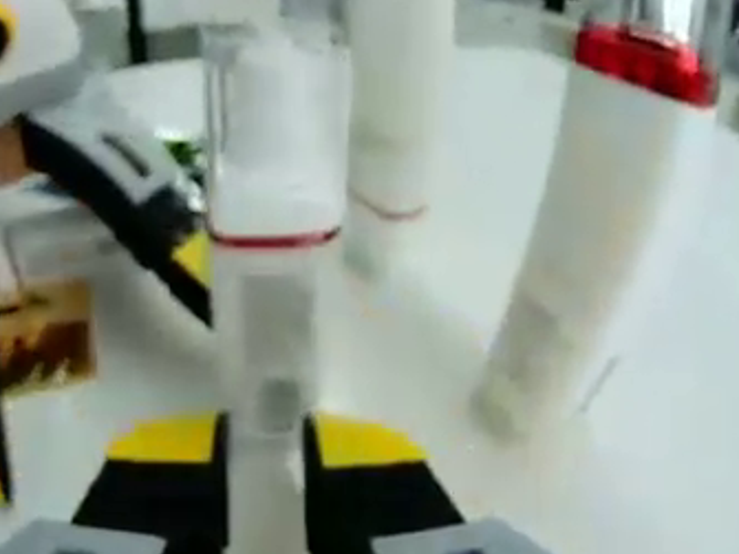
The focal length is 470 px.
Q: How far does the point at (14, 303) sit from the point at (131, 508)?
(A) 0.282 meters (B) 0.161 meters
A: (B)
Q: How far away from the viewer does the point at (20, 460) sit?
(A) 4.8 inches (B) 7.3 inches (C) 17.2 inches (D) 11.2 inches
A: (A)
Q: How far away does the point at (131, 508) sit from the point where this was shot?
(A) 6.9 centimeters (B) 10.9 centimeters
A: (A)
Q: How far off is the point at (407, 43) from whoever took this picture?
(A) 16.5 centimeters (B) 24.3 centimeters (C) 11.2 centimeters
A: (A)
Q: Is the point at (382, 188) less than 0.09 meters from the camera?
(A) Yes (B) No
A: (B)
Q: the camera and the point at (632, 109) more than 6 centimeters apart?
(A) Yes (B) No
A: (A)
